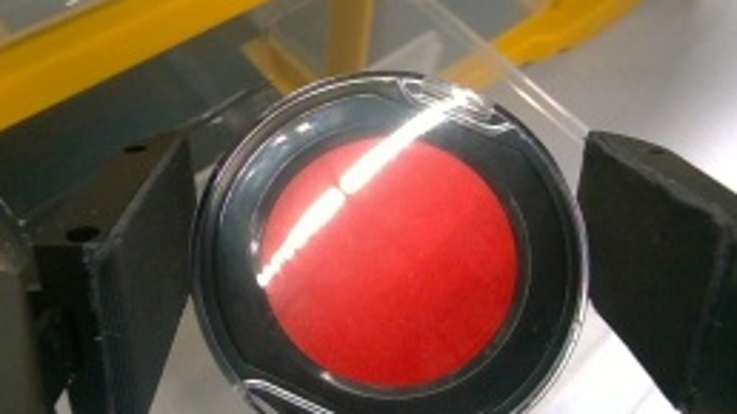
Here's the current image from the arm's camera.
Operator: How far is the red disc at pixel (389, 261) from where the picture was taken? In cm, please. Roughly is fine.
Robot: About 9 cm.
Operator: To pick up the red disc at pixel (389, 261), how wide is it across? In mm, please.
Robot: About 37 mm.
